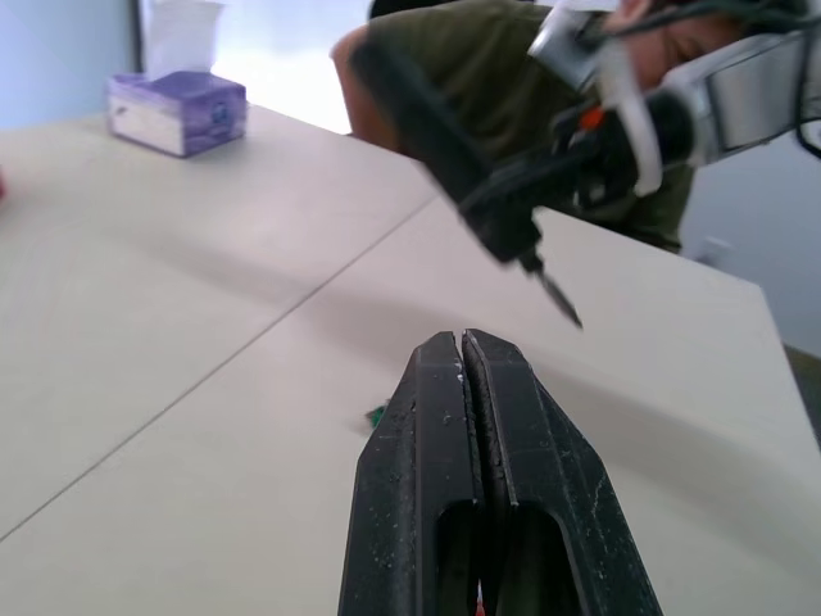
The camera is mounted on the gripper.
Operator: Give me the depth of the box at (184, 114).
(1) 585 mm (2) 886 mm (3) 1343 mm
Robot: 1
